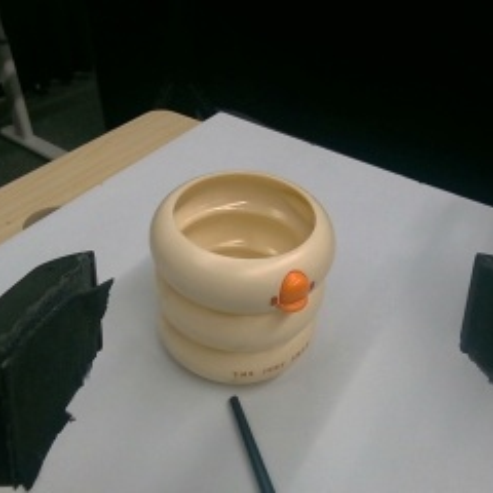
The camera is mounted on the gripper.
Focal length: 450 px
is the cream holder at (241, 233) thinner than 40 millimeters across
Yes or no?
No
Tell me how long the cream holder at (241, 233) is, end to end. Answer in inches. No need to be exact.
Maybe 5 inches.
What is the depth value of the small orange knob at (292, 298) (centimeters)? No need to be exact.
The camera is 22 centimeters from the small orange knob at (292, 298).
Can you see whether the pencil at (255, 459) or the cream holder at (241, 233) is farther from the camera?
That's the cream holder.
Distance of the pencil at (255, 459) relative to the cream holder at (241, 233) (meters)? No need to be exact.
Straight line: 0.13 meters.
